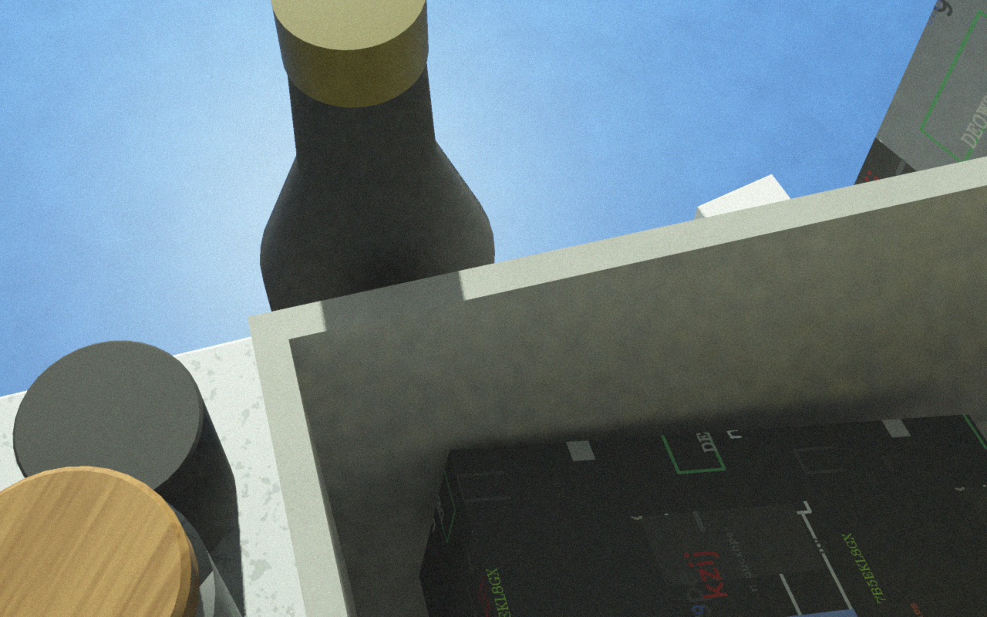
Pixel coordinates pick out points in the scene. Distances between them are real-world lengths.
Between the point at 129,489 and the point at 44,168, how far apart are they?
128.7 cm

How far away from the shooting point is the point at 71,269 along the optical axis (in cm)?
143.5

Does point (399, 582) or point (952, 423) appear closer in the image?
point (952, 423)

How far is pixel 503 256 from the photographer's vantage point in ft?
4.771

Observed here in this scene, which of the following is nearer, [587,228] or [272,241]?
[272,241]

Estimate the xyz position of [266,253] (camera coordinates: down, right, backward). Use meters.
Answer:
(-0.014, -0.056, -0.319)

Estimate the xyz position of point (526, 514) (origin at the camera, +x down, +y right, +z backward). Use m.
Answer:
(0.054, 0.009, -0.335)

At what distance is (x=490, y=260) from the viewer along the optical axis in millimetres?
324

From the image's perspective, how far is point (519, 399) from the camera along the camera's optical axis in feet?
1.102

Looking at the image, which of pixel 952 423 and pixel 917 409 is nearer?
pixel 952 423

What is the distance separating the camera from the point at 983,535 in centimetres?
35.9

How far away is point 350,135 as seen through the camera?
263 mm

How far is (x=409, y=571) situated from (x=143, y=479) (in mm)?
98

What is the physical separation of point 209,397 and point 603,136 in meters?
1.133

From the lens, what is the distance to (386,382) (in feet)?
1.011

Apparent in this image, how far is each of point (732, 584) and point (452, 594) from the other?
0.247ft

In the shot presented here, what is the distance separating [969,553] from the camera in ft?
1.158
